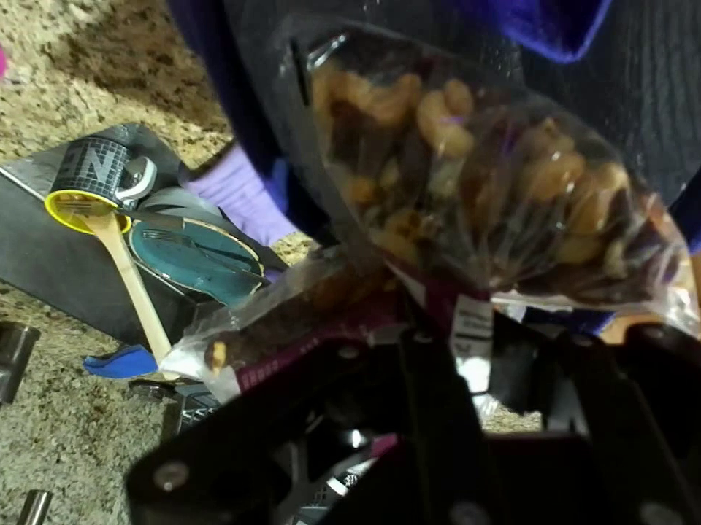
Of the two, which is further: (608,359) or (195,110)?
(195,110)

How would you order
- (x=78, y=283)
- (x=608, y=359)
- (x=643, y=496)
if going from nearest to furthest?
(x=643, y=496) → (x=608, y=359) → (x=78, y=283)

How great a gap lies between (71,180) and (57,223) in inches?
8.09

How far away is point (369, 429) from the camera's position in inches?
4.89

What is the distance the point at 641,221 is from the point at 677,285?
1.9 cm

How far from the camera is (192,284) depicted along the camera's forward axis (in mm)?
775

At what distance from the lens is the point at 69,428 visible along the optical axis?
2.831 ft

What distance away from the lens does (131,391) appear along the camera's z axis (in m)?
0.98

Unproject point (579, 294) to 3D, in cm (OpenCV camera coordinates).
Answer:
(5.7, 0.8, 13.5)

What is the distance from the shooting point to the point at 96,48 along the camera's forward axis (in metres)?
0.34

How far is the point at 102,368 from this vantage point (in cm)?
84.4

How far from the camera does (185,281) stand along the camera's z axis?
772 millimetres

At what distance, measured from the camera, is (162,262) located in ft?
2.45

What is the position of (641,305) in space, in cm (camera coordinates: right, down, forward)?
(7.1, 1.1, 13.3)

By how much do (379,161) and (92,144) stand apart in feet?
1.84

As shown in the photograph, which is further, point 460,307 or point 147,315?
point 147,315

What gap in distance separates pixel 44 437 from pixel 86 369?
0.391 feet

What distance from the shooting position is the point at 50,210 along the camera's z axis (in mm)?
630

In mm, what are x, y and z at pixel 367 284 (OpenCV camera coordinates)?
(5, 6, 159)

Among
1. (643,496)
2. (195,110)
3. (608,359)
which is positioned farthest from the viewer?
(195,110)

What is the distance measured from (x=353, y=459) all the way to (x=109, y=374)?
84.2 centimetres

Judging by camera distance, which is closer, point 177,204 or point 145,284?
point 177,204

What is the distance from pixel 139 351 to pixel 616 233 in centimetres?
78.8
